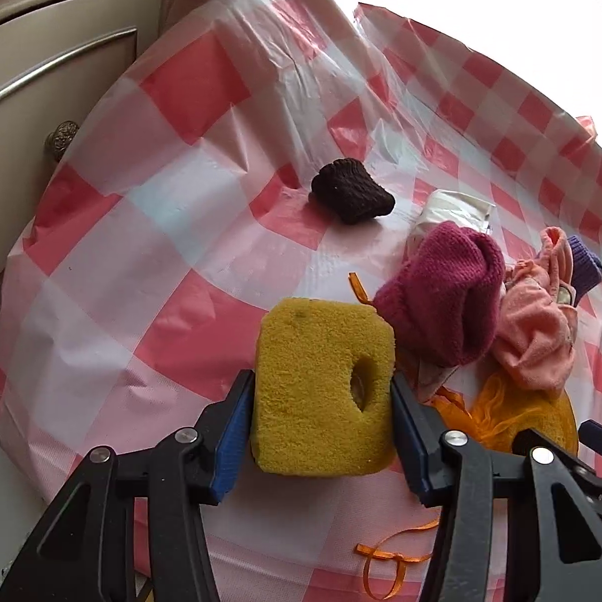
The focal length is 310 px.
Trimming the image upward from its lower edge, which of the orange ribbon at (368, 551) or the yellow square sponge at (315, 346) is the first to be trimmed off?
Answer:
the orange ribbon
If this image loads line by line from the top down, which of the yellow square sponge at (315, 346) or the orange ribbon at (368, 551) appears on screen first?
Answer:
the yellow square sponge
